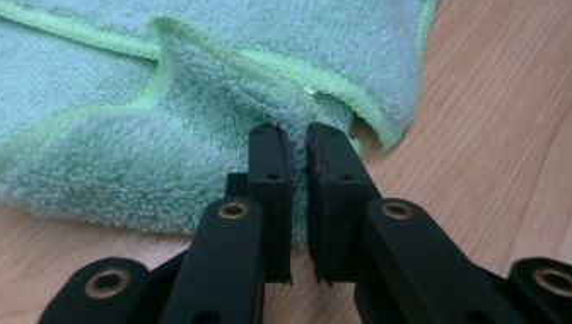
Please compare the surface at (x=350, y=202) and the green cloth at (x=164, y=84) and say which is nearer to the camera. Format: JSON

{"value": "surface at (x=350, y=202)"}

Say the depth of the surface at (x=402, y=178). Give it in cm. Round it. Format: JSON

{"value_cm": 12}

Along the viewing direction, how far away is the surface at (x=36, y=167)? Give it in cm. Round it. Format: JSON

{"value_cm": 9}

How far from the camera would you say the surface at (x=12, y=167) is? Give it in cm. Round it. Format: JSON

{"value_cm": 9}

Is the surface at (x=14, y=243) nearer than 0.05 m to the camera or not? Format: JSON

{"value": false}

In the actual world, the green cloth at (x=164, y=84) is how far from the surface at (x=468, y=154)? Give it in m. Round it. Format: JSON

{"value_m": 0.10}

